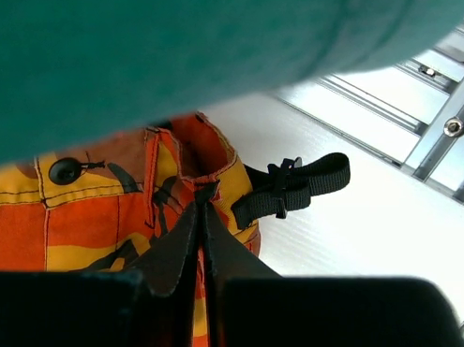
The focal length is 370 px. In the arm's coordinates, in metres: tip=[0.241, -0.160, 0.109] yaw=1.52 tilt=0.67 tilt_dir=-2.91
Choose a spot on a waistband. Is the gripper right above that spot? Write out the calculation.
Waistband: at (204, 162)
Where the gripper would land: (209, 196)
Gap right in the picture ~ -0.008 m
Gap up in the picture ~ 0.009 m
Picture right, in the arm's axes = (cos(yaw), sin(yaw)) = (cos(1.52), sin(1.52)) = (0.051, 0.999)
Picture up, in the arm's axes = (-sin(yaw), cos(yaw)) = (-0.999, 0.051)
Move = gap right * picture right + gap up * picture up = -0.008 * (0.051, 0.999) + 0.009 * (-0.999, 0.051) = (-0.009, -0.008) m
Goal = tip + move = (0.241, -0.160) + (-0.009, -0.008) = (0.232, -0.168) m
Distance to move = sqrt((-0.009)**2 + (-0.008)**2) = 0.012 m
Lined up (within 0.02 m)? 0.012 < 0.02, so yes
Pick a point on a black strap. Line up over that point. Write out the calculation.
Black strap: at (298, 186)
Where the gripper would land: (209, 196)
Gap right in the picture ~ 0.040 m
Gap up in the picture ~ 0.003 m
Picture right, in the arm's axes = (cos(yaw), sin(yaw)) = (cos(1.52), sin(1.52)) = (0.051, 0.999)
Picture up, in the arm's axes = (-sin(yaw), cos(yaw)) = (-0.999, 0.051)
Move = gap right * picture right + gap up * picture up = 0.040 * (0.051, 0.999) + 0.003 * (-0.999, 0.051) = (-0.001, 0.040) m
Goal = tip + move = (0.241, -0.160) + (-0.001, 0.040) = (0.240, -0.120) m
Distance to move = sqrt((-0.001)**2 + 0.040**2) = 0.040 m
Lined up already (within 0.02 m)? 0.040 >= 0.02, so no
